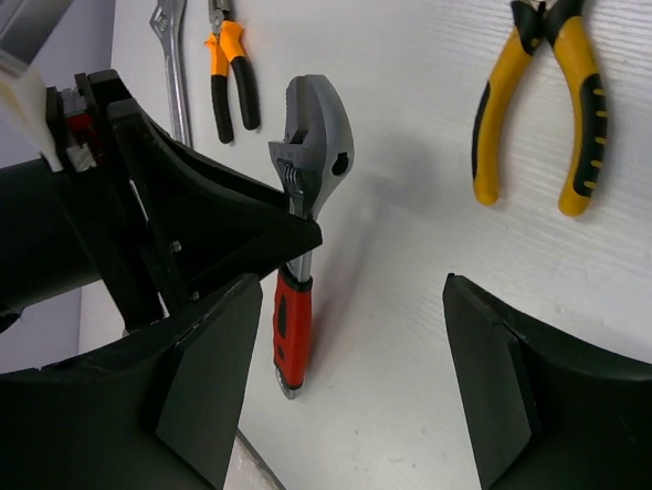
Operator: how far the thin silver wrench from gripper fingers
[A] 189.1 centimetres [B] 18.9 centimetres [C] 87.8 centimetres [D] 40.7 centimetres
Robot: [D]
